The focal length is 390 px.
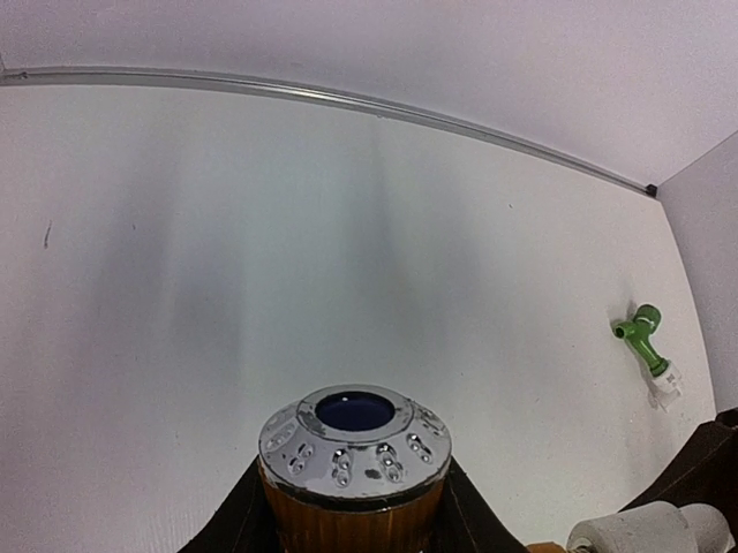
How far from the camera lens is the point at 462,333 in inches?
14.08

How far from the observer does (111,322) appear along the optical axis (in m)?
0.260

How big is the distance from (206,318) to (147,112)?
0.227 m

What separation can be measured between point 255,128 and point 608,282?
486 millimetres

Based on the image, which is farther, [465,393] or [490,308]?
[490,308]

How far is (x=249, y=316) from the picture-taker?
30.0 centimetres

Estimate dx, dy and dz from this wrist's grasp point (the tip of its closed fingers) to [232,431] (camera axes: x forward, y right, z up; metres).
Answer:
(0.168, -0.093, -0.067)

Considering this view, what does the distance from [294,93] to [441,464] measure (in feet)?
1.434

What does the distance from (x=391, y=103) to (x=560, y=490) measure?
1.620 ft

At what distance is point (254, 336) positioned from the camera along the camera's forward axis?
0.295 metres

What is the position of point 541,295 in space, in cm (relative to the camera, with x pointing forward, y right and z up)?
(41.1, 20.6, -2.9)

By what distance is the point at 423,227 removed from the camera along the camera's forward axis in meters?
0.390

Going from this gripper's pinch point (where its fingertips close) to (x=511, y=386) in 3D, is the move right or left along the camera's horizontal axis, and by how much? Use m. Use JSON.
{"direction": "right", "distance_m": 0.149}

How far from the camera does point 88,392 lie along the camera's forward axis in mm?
234

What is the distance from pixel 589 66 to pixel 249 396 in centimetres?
54.7

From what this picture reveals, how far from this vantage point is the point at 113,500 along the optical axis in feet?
0.690

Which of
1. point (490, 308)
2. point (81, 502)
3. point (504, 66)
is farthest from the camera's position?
point (504, 66)

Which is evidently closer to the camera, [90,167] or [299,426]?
[299,426]

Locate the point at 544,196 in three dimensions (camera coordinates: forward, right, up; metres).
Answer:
(0.484, 0.251, 0.099)

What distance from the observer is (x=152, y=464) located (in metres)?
0.232

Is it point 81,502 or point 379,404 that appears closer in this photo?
point 379,404

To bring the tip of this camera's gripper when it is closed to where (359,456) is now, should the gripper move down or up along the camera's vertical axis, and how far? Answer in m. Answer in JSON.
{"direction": "up", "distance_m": 0.020}

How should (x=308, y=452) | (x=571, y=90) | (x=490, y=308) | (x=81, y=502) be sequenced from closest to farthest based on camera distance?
(x=308, y=452)
(x=81, y=502)
(x=490, y=308)
(x=571, y=90)

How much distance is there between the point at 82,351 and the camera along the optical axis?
0.243m

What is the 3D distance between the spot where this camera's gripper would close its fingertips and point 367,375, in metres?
0.221

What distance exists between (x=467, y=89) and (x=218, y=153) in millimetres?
323

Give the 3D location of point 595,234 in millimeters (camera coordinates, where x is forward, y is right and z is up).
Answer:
(496, 342, 51)
